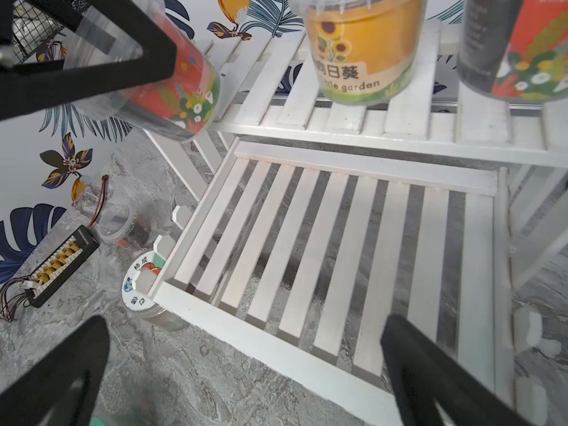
### Does the seed container at (172, 93) lie on the left-hand or right-hand side of the gripper?
a. right
b. left
b

### What move in the plane normal to the approach direction makes the tool tip face the sunflower tub at (357, 40) head-on?
a. left 5 centimetres and down 8 centimetres
b. right 5 centimetres and up 8 centimetres
c. left 5 centimetres and up 8 centimetres
d. right 5 centimetres and down 8 centimetres
b

### Along the tool's pointing axis, how far past the tip is the sunflower tub at (357, 40)?
a. 2 centimetres
b. 4 centimetres
c. 8 centimetres
c

### how far the red-label tub at (559, 19) from gripper fingers
a. 24 centimetres
b. 39 centimetres
c. 15 centimetres
d. 9 centimetres
c

